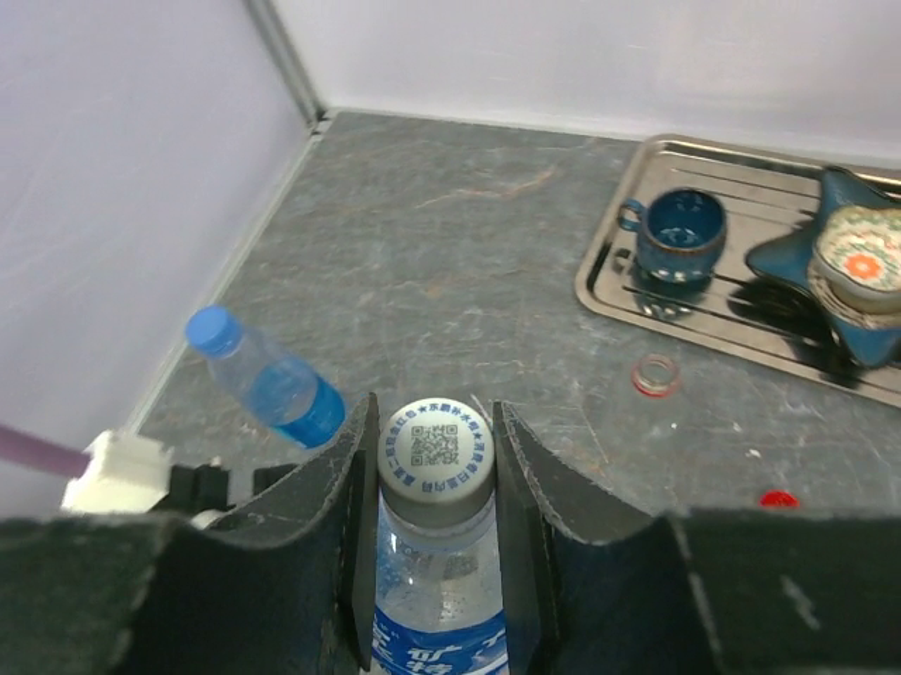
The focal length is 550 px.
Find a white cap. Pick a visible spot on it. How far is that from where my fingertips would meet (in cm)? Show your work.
Where the fingertips would meet: at (441, 415), depth ≈ 14.9 cm
White cap: at (437, 446), depth ≈ 13.1 cm
Ahead = object depth − fingertip depth = 13.1 − 14.9 = -1.8 cm
Right of the fingertips ≈ -0.1 cm
Down from the fingertips ≈ 0.5 cm
Total distance = √(ahead² + right² + down²) = √((-1.8)² + (-0.1)² + 0.5²) = 1.9 cm
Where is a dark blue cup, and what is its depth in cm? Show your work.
Pixel: (680, 231)
Opposite edges: (672, 190), (672, 281)
Size in pixels = 281 − 190 = 91 px
Actual size ≈ 8.9 cm
Distance = focal length × actual size ÷ size in pixels = 550 × 8.9 ÷ 91 = 53.8 cm
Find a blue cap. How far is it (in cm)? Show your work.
Pixel: (214, 331)
Opposite edges: (195, 313), (233, 351)
Size in pixels = √((233 − 195)² + (351 − 313)²) = 54 px
Actual size ≈ 3.5 cm
Distance = focal length × actual size ÷ size in pixels = 550 × 3.5 ÷ 54 = 35.6 cm
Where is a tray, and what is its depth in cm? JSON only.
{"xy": [739, 315], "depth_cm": 52.8}
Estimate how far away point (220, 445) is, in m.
0.579
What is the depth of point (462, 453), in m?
0.129
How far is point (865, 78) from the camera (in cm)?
53.6
